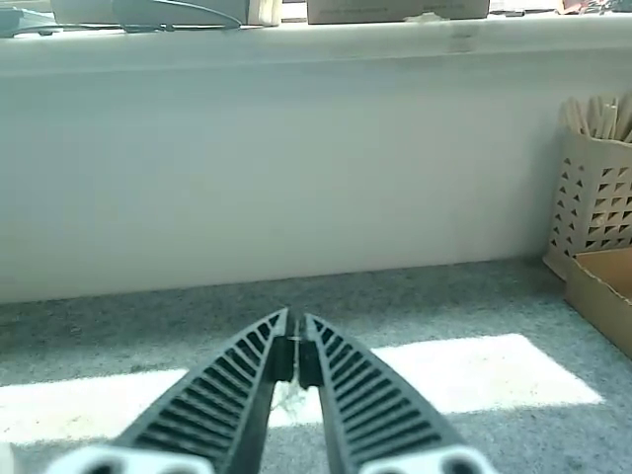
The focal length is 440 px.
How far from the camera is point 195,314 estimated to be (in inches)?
18.83

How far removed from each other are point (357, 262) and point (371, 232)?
0.042 m

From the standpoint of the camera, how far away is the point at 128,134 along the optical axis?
1.461ft

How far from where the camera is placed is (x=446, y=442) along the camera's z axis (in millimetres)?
81

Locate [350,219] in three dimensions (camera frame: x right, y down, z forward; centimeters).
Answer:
(2.7, -2.1, 51.5)

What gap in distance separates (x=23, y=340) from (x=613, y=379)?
1.811 feet

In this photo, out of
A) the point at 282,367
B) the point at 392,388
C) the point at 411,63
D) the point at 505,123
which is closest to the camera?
the point at 392,388

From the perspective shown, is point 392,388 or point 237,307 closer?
point 392,388

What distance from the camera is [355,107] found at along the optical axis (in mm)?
454

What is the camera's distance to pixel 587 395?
1.169 ft

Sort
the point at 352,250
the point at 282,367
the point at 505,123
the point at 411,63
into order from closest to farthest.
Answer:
the point at 282,367 → the point at 411,63 → the point at 505,123 → the point at 352,250

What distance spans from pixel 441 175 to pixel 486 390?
238 millimetres

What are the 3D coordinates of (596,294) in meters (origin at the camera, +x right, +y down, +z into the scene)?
(0.254, 0.053, 0.420)

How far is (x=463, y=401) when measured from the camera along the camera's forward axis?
355 mm

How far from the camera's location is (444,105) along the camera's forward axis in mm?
462

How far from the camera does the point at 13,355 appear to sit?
16.90 inches

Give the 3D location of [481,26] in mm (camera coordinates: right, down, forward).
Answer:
(135, -185, 391)

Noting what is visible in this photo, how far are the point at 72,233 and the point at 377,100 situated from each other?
35.8 centimetres

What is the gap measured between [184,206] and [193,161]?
5.4cm

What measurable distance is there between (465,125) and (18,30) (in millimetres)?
429

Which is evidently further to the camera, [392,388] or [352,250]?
[352,250]

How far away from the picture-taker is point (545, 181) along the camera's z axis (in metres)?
0.518

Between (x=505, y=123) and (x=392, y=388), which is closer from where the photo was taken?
(x=392, y=388)
